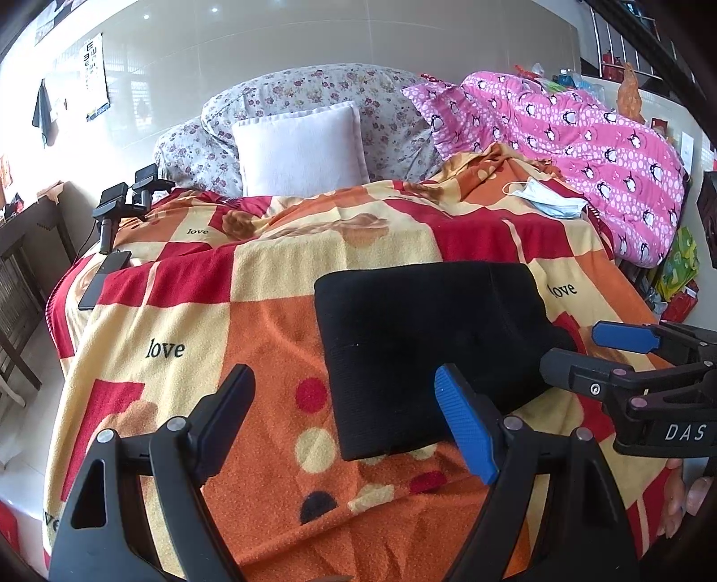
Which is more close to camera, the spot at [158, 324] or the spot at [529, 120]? spot at [158, 324]
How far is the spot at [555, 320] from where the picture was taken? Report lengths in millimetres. 241
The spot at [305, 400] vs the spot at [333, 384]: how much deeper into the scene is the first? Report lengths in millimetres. 36
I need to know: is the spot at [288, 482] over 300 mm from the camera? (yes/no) no
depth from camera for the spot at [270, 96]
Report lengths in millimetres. 741
